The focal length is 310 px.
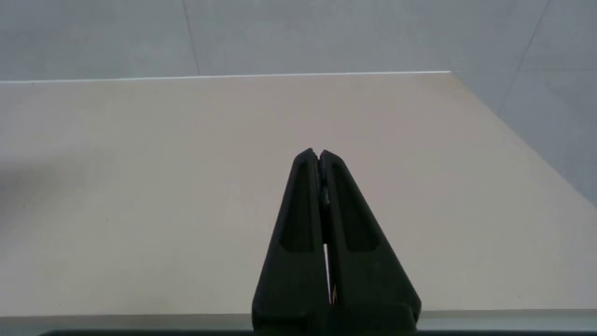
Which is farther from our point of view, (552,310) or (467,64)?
(467,64)

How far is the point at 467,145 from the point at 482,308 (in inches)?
10.00

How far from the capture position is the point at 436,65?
2.140 ft

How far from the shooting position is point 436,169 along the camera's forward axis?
41.8cm

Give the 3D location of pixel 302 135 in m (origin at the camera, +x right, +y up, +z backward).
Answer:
(0.011, 0.048, -0.482)

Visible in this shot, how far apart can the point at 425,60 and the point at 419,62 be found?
1.4cm

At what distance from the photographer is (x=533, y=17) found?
586mm

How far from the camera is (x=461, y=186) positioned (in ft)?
1.290

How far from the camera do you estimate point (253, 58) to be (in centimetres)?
65.3

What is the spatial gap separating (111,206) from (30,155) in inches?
8.03

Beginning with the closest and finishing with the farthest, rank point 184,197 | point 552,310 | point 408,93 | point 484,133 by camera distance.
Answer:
1. point 552,310
2. point 184,197
3. point 484,133
4. point 408,93

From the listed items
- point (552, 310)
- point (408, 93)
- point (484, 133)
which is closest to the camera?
point (552, 310)

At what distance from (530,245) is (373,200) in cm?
17.2

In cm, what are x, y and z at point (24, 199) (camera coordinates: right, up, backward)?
(-35.2, -4.3, -39.5)

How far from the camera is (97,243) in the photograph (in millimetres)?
342

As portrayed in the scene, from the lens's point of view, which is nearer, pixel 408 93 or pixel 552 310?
pixel 552 310

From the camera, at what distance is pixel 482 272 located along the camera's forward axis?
305 mm

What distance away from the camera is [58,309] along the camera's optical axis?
11.29 inches

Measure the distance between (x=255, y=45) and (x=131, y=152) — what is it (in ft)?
1.091

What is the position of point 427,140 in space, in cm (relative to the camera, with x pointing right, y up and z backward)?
(20.1, 4.0, -46.6)

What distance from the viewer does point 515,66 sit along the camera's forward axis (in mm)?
652

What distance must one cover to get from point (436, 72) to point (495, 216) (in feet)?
1.260

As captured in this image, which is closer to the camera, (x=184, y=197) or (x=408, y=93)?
(x=184, y=197)
